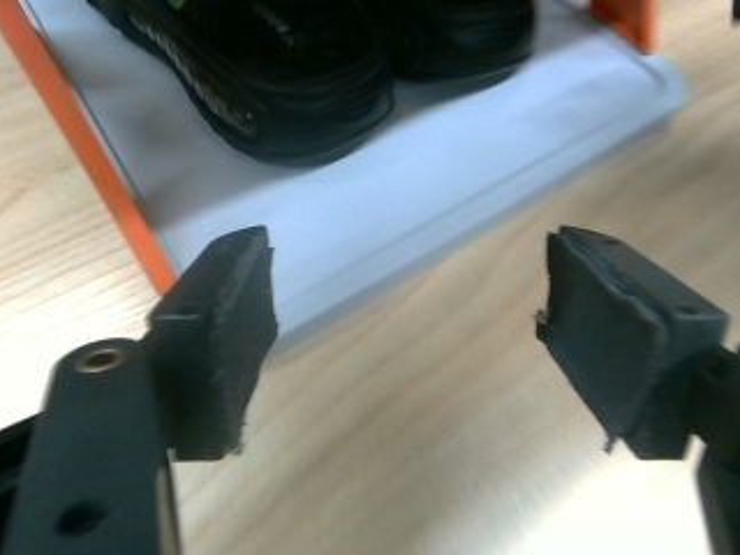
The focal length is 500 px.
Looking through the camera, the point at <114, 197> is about 146 millimetres away.
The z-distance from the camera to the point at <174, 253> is 176 millimetres.
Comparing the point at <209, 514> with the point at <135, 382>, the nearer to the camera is the point at <135, 382>.
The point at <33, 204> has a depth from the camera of 184 millimetres.
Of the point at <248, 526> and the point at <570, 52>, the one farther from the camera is the point at <570, 52>.
